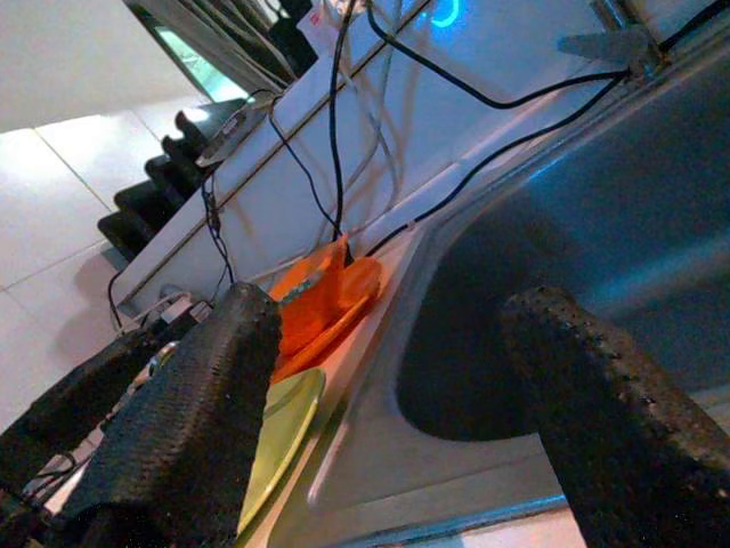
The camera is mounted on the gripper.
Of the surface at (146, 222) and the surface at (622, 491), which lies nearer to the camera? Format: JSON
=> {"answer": "surface at (622, 491)"}
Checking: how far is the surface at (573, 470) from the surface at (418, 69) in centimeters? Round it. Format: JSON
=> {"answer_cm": 51}
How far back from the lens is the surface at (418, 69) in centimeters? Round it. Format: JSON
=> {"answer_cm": 51}
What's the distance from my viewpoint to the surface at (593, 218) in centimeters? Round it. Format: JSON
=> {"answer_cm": 42}
